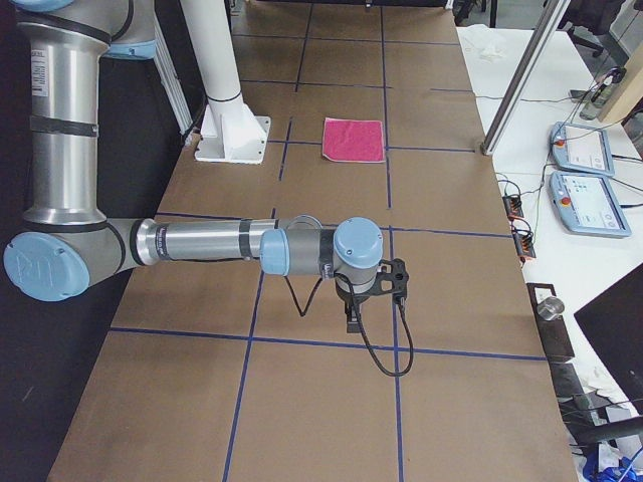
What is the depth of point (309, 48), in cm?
187.9
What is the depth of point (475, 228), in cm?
123.5
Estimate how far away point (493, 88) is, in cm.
185.9
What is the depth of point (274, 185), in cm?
134.6
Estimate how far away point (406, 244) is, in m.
1.201
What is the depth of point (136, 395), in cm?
93.9
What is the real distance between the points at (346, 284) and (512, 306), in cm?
67.8
